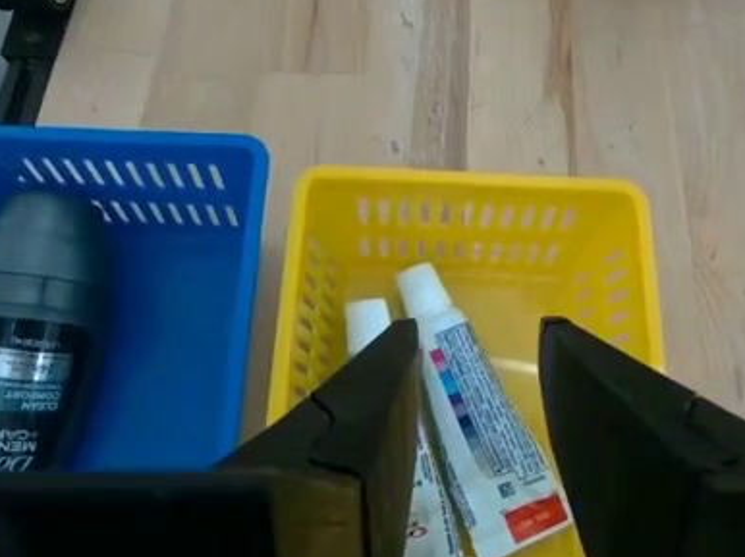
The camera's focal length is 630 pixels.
Please check if the fingers are aligned to the yellow basket at (616, 243) within 43 millimeters.
Answer:
No.
Left or right: where is the dark grey deodorant at (26, 340) relative to the jaws?
Answer:
Left.
Is the blue basket at (213, 176) left or right of the gripper, and by how much?
Answer:
Left by 80 millimeters.
How far ahead along the tool axis is the dark grey deodorant at (26, 340) from the TCP?
Answer:
73 millimeters.
From the wrist camera's point of view, how high or low is the blue basket at (213, 176) relative to the gripper's aim?
Answer:
Up by 1 millimeter.
